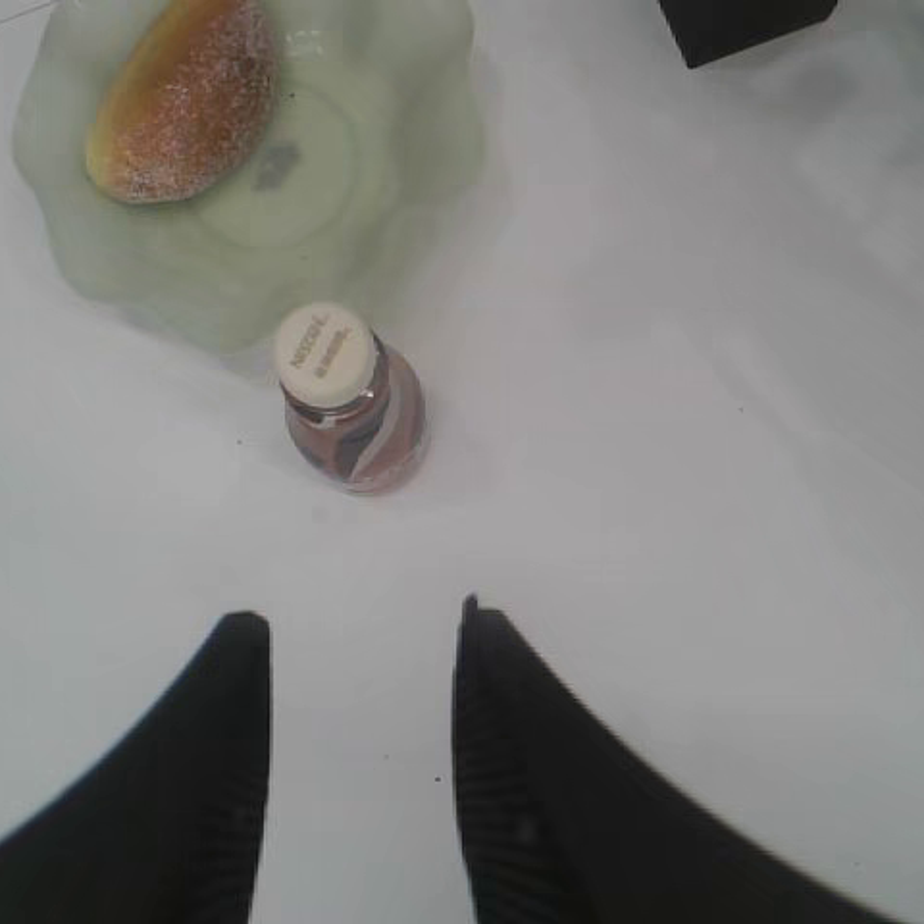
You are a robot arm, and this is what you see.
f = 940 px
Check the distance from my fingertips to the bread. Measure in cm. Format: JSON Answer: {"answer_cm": 36}
